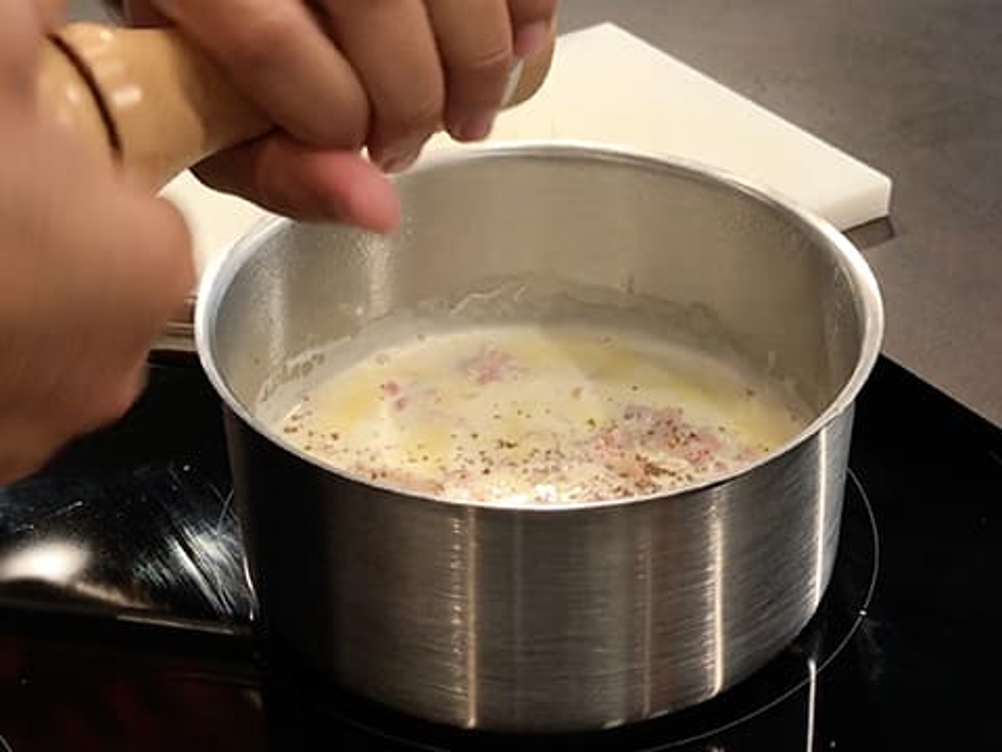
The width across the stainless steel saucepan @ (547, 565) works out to 15.7 centimetres.
